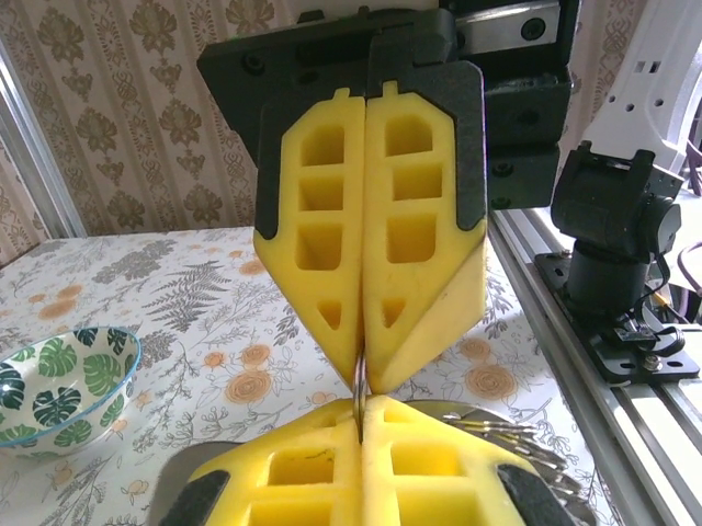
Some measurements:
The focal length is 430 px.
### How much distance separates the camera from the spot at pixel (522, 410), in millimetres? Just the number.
318

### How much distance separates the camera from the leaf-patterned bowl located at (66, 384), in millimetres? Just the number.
364

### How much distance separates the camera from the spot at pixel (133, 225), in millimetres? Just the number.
758

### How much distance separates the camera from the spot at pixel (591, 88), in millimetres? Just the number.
604

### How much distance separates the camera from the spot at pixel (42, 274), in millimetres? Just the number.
598

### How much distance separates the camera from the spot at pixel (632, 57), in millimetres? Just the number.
321

